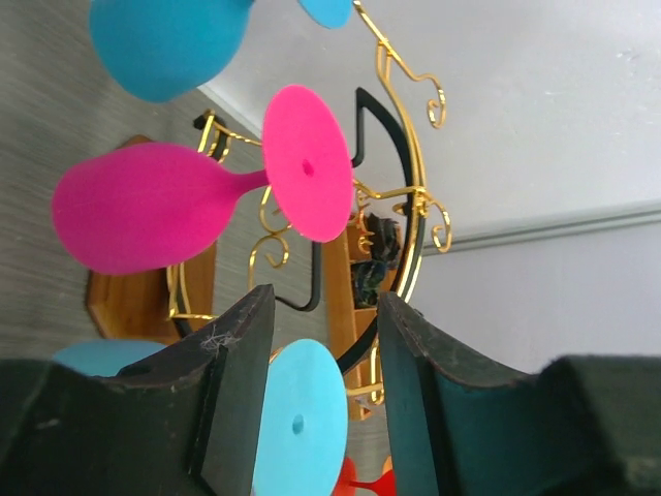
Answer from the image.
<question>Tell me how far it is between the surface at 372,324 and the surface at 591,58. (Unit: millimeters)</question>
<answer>The distance is about 447 mm.</answer>
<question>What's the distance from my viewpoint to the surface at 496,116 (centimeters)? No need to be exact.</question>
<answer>About 57 cm.</answer>
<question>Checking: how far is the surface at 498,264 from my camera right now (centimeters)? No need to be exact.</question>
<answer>Roughly 92 cm.</answer>
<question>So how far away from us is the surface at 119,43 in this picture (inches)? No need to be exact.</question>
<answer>That's 10 in.</answer>
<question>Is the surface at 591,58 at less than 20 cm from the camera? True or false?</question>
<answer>False</answer>
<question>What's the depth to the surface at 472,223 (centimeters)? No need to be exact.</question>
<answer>90 cm.</answer>
